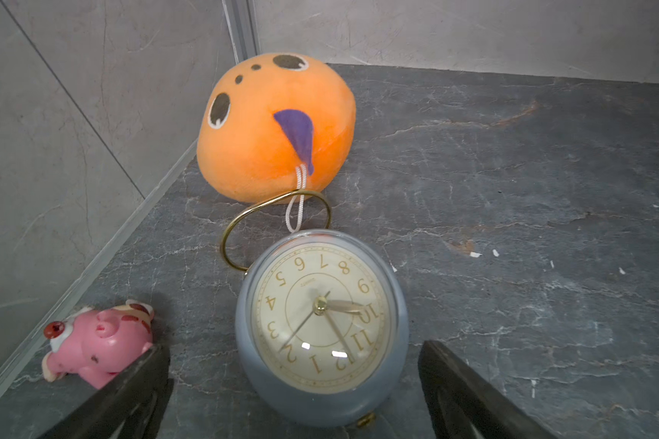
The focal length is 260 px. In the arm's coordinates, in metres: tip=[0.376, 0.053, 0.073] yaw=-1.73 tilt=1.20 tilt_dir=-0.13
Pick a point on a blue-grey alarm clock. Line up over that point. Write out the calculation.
Blue-grey alarm clock: at (321, 337)
Spot straight below the gripper: (298, 374)
Gap right in the image ≈ 0.010 m
Gap up in the image ≈ 0.014 m
Image right, in the arm's axes = (cos(yaw), sin(yaw)) = (cos(-1.73), sin(-1.73)) = (-0.159, -0.987)
Image up, in the arm's axes = (-sin(yaw), cos(yaw)) = (0.987, -0.159)
Move = gap right × image right + gap up × image up = 0.010 × (-0.159, -0.987) + 0.014 × (0.987, -0.159) = (0.012, -0.012) m
Goal = tip + move = (0.376, 0.053) + (0.012, -0.012) = (0.388, 0.041) m
Length of the move = √(0.012² + (-0.012)²) = 0.017 m
Lined up to begin with (within 0.02 m)? 0.017 < 0.02, so yes
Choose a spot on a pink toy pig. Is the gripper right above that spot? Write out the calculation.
Pink toy pig: at (101, 348)
Spot straight below the gripper: (298, 374)
Gap right in the image ≈ -0.106 m
Gap up in the image ≈ 0.016 m
Image right, in the arm's axes = (cos(yaw), sin(yaw)) = (cos(-1.73), sin(-1.73)) = (-0.159, -0.987)
Image up, in the arm's axes = (-sin(yaw), cos(yaw)) = (0.987, -0.159)
Move = gap right × image right + gap up × image up = -0.106 × (-0.159, -0.987) + 0.016 × (0.987, -0.159) = (0.033, 0.102) m
Goal = tip + move = (0.376, 0.053) + (0.033, 0.102) = (0.409, 0.155) m
Length of the move = √(0.033² + 0.102²) = 0.107 m
Lined up (within 0.02 m)? 0.107 ≥ 0.02, so no
